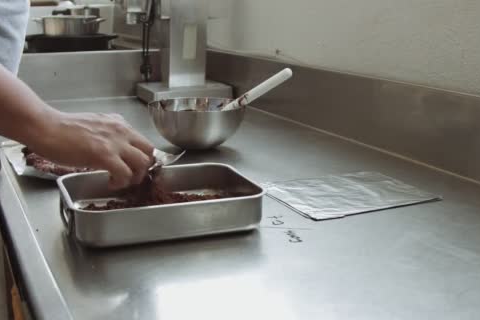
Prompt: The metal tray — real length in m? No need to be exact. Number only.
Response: 0.3

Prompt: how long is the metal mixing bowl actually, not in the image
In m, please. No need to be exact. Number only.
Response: 0.2

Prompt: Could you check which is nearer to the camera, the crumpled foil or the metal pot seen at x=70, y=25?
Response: crumpled foil

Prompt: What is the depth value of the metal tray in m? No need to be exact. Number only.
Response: 1.5

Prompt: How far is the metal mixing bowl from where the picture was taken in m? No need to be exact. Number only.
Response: 2.0

